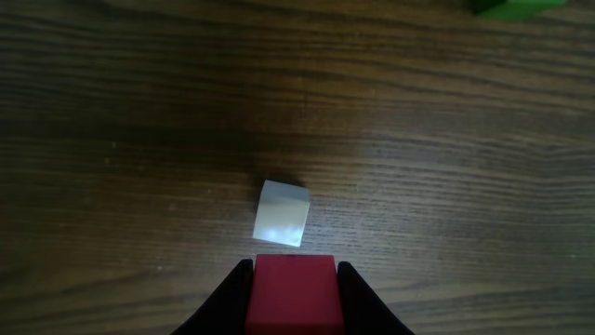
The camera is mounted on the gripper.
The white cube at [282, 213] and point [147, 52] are 114 millimetres apart.
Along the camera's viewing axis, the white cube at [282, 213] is 161 millimetres out.
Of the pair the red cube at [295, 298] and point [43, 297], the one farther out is point [43, 297].
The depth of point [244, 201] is 180 millimetres.
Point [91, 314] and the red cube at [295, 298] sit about 185 millimetres from each other.
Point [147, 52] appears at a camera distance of 163 millimetres.
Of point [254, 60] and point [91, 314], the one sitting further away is point [91, 314].
